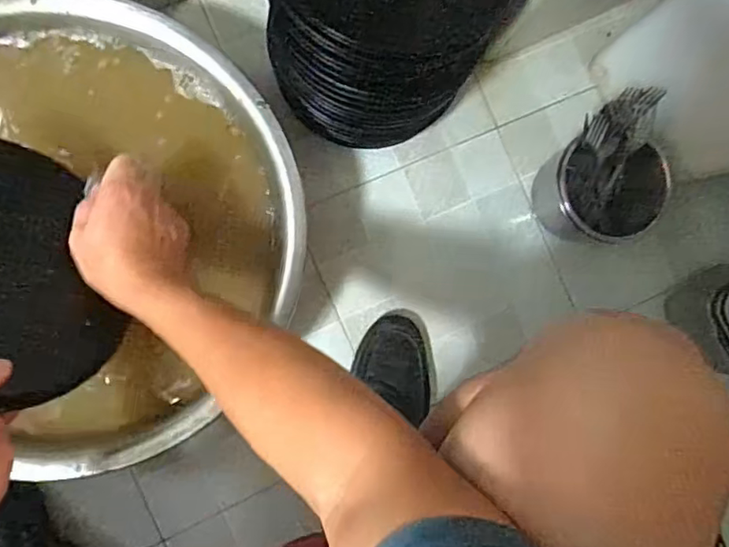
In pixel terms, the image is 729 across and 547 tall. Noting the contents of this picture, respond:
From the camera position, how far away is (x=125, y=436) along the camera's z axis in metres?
0.56

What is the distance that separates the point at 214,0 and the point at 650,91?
0.54 metres

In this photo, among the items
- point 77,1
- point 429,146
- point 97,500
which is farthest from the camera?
point 429,146

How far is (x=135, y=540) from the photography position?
2.202 ft

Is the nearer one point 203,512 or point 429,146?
point 203,512

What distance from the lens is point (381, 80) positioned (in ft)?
2.24

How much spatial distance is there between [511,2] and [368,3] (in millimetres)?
157

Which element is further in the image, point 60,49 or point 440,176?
point 440,176

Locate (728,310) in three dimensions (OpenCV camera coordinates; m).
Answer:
(0.453, 0.046, 0.730)

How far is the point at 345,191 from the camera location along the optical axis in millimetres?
740

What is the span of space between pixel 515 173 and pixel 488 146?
5.3 cm

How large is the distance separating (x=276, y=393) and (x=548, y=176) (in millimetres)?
551

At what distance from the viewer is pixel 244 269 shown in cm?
62.1

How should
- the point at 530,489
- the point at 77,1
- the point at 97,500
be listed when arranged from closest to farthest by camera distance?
the point at 530,489, the point at 77,1, the point at 97,500

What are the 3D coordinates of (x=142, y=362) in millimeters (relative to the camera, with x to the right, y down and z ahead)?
(-223, 89, 572)

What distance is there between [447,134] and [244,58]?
11.32 inches

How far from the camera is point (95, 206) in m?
0.47

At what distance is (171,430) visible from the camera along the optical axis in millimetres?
562

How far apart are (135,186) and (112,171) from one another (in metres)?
0.02

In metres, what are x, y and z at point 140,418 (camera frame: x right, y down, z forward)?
(-0.220, 0.142, 0.563)

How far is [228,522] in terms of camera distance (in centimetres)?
67.7

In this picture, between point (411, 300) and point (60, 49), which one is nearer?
point (60, 49)

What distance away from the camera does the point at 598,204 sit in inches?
28.90
